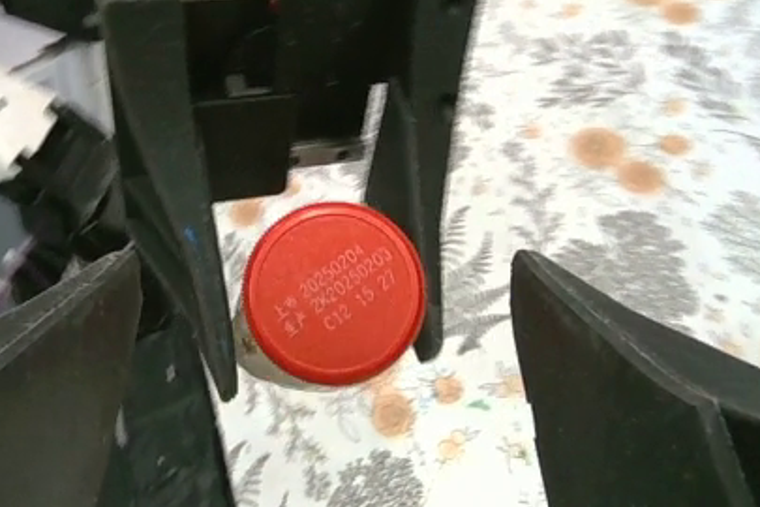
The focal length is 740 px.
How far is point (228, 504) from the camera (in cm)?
47.7
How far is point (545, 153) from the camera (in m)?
0.575
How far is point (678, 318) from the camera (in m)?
0.471
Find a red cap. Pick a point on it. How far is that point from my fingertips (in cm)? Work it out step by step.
Where the fingertips would meet: at (324, 268), depth ≈ 14.9 cm
Red cap: at (333, 282), depth ≈ 15.4 cm
Forward = object depth − fingertip depth = 15.4 − 14.9 = 0.5 cm
Right of the fingertips ≈ 0.2 cm
Down from the fingertips ≈ 0.4 cm
Total distance = √(forward² + right² + down²) = √(0.5² + 0.2² + 0.4²) = 0.7 cm
